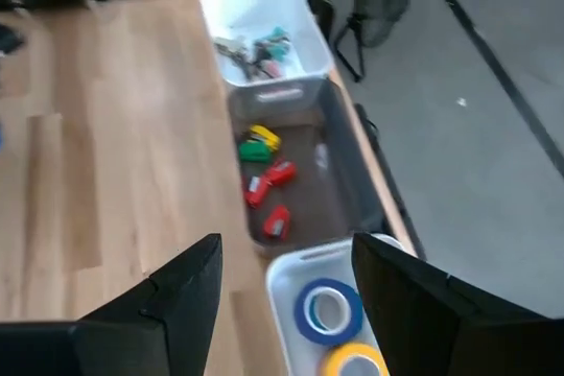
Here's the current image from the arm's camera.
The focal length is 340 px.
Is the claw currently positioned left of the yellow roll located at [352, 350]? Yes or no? Yes
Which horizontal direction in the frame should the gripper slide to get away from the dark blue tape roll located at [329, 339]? Left
